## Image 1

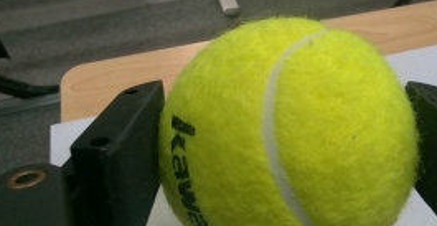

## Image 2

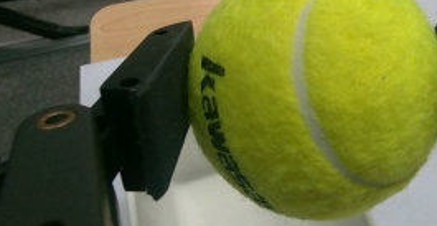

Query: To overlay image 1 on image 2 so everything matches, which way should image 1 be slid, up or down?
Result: up
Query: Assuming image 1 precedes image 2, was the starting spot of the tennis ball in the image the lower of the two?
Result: yes
